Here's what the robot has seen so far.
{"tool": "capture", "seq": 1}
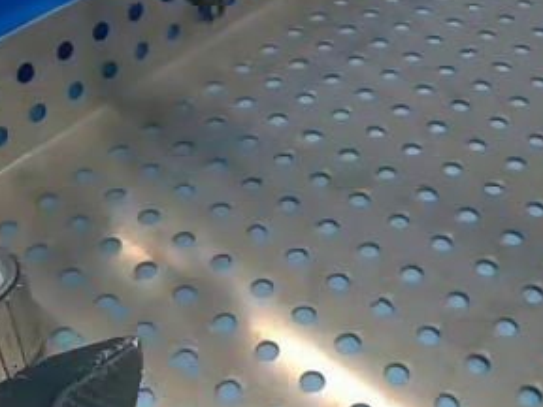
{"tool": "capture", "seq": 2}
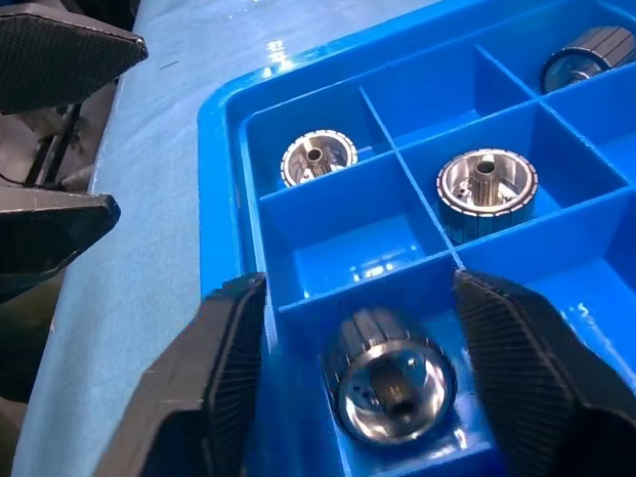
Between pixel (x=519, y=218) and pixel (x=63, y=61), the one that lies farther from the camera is pixel (x=519, y=218).
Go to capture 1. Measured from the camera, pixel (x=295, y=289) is 22.5 centimeters away.
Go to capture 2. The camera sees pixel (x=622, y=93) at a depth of 14.9 centimeters.
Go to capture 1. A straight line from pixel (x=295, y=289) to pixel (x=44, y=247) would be 8.0 centimeters long.
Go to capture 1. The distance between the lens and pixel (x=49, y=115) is 27.0 centimeters.
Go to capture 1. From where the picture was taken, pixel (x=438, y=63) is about 31.2 centimeters away.
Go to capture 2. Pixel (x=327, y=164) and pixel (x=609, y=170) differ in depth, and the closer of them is pixel (x=609, y=170).
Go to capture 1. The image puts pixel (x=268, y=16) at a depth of 33.4 centimeters.
